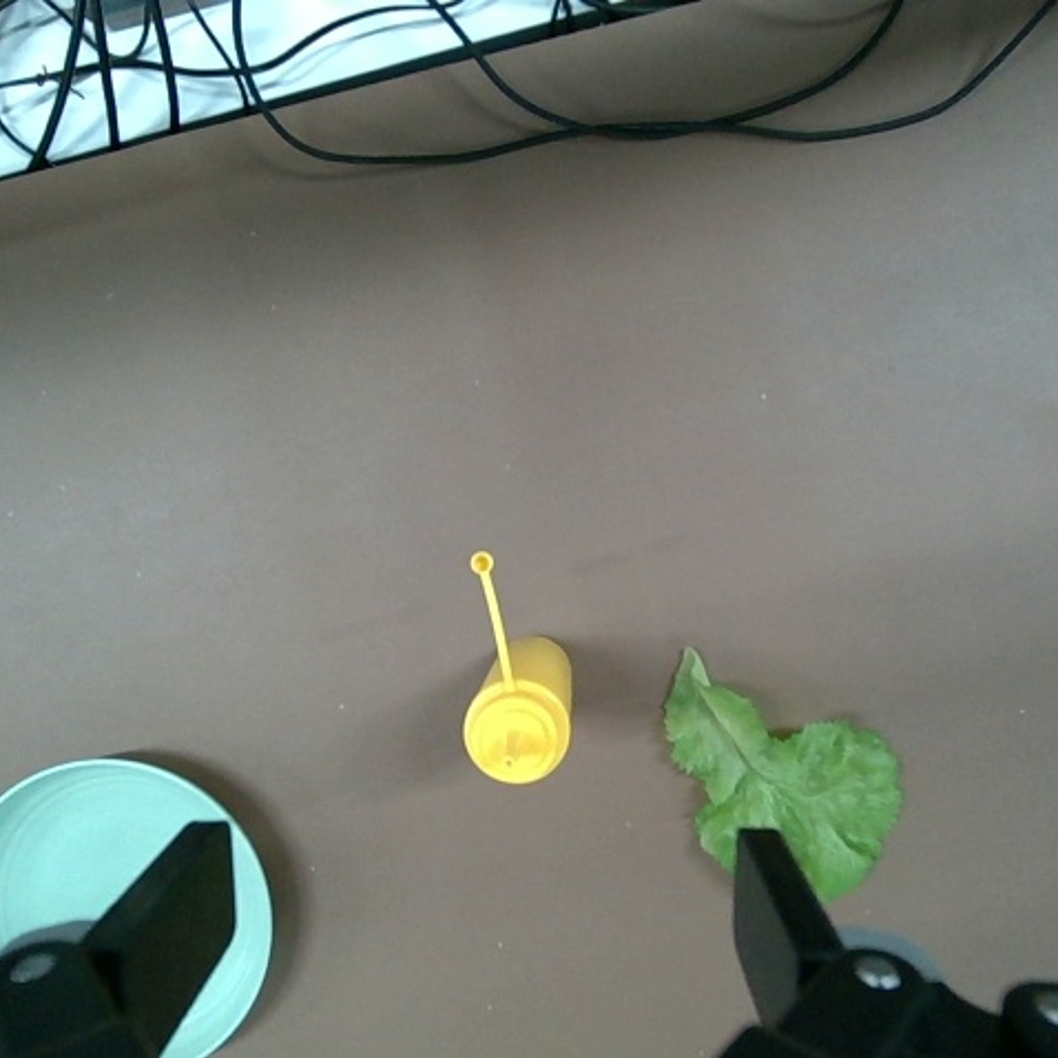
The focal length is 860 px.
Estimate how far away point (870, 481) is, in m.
0.510
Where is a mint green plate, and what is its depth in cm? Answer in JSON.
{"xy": [63, 842], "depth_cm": 52.7}
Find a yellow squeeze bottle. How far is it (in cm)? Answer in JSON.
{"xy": [521, 713], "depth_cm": 36.9}
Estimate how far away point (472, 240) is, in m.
0.516
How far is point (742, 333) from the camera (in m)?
0.511
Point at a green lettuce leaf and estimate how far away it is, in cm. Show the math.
Location: (820, 784)
Opposite edges: (668, 740), (884, 838)
Apparent span = sqrt((884 - 668)^2 + (838 - 740)^2) = 237 px
Physical span ≈ 14.2 cm
Depth = focal length * physical span / apparent span = 860 * 14.2 / 237 = 51.5 cm
